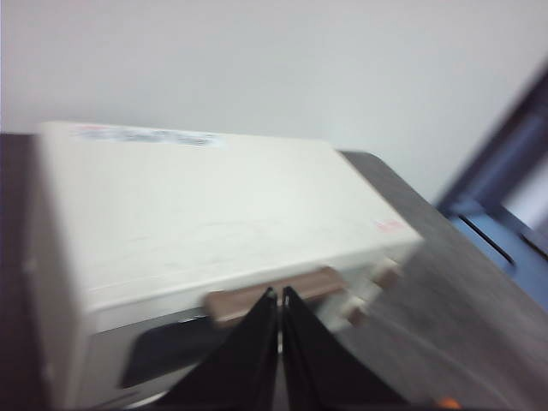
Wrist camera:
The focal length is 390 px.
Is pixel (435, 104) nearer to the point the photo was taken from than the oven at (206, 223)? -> Nope
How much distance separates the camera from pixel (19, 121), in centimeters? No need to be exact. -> It's 63cm away.
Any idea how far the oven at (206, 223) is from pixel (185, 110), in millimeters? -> ~505mm
